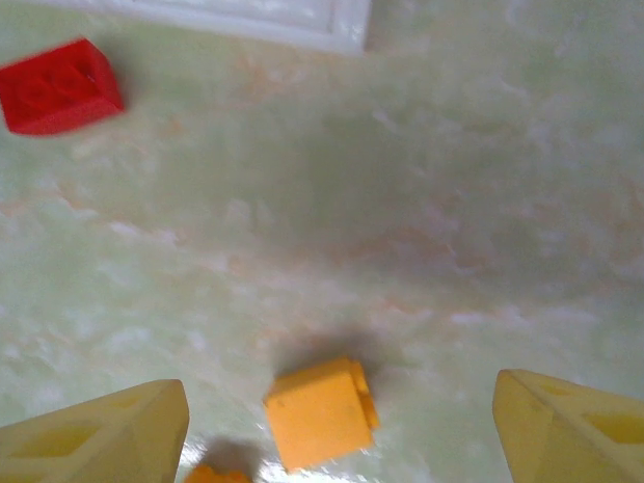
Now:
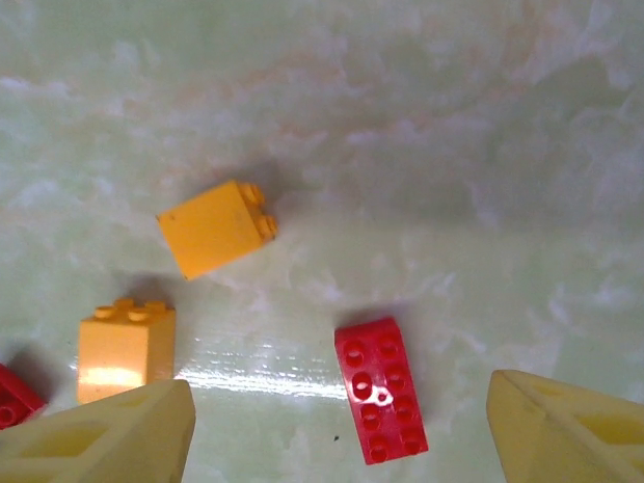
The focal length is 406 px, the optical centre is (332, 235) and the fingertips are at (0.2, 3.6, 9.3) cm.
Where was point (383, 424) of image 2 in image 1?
out of view
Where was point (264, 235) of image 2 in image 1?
[373, 430]
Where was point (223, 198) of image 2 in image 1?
[337, 390]
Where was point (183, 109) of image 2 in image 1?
[288, 272]
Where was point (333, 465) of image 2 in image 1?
out of view
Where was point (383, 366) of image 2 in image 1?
out of view
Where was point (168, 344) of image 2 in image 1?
out of view
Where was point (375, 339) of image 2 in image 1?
out of view
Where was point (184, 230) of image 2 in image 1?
[293, 419]
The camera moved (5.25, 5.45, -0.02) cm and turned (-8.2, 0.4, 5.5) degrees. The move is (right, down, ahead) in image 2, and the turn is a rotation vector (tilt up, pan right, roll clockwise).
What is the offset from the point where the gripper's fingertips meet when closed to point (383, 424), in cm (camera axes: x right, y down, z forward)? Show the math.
Same point in image 1: out of view, so can't triangulate
Estimated depth ≈ 19.2 cm
Right of the camera = (x - centre x) × depth / focal length = (383 - 332) × 19.2 / 406 = 2.4 cm
Down from the camera = (y - centre y) × depth / focal length = (424 - 235) × 19.2 / 406 = 8.9 cm
Offset = (right, down, depth) - fingertips = (2.4, 8.9, 19.2) - (0.2, 3.6, 9.3) = (2.2, 5.3, 9.9) cm
Between the fingers? no
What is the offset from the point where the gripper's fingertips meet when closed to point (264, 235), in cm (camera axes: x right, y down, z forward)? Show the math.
Same point in image 1: (373, 430)
Lens distortion: small
Without the rotation = (373, 430) rotated by (8.2, -0.4, -5.5) degrees = (383, 358)
Parallax in y = 358 - 235 = 123 px
Pixels from centre = 358 - 235 = 123 px
Depth = (focal length × move down - pixels from centre × move ahead) / parallax = (406 × 5.45 - 123 × (-0.02)) / 123 = (2212.7 - (-2.46)) / 123 = 2215.16 / 123 = 18.0 cm
Right of the camera = (x - centre x) × depth / focal length = (264 - 332) × 18.0 / 406 = -3.0 cm
Down from the camera = (y - centre y) × depth / focal length = (235 - 235) × 18.0 / 406 = 0.0 cm
Offset = (right, down, depth) - fingertips = (-3.0, 0.0, 18.0) - (0.2, 3.6, 9.3) = (-3.2, -3.6, 8.7) cm
Between the fingers? no
